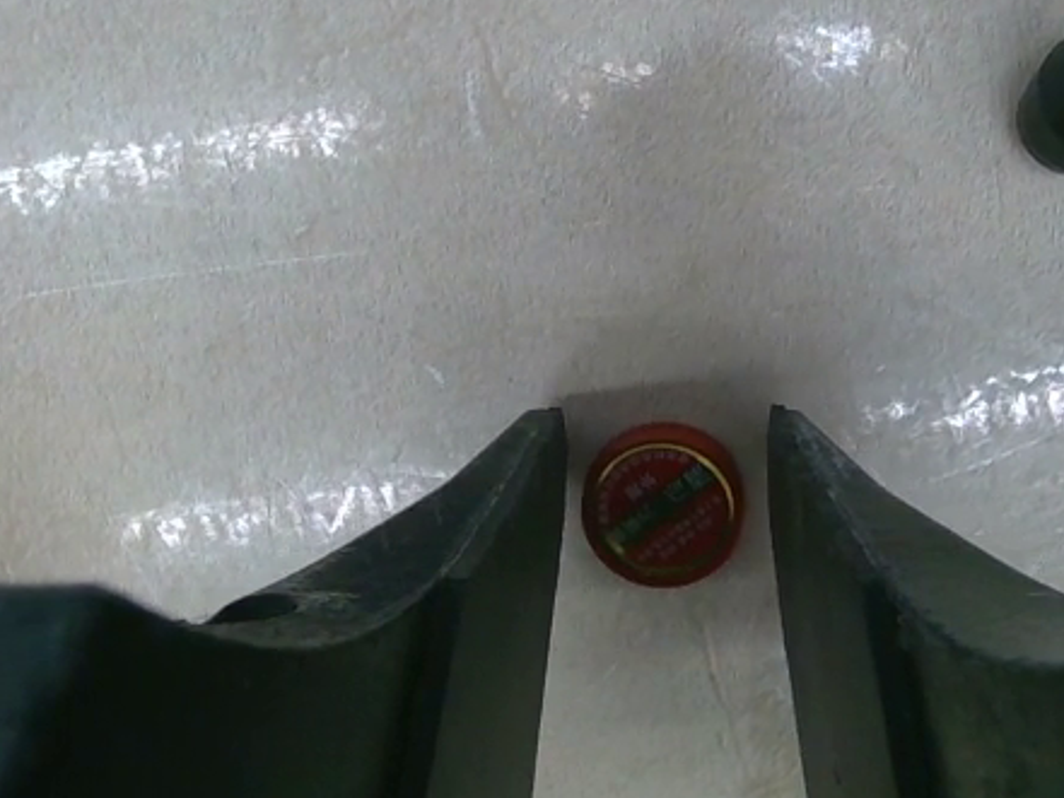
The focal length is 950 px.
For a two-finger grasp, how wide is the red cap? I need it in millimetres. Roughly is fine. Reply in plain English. 25 mm, roughly.
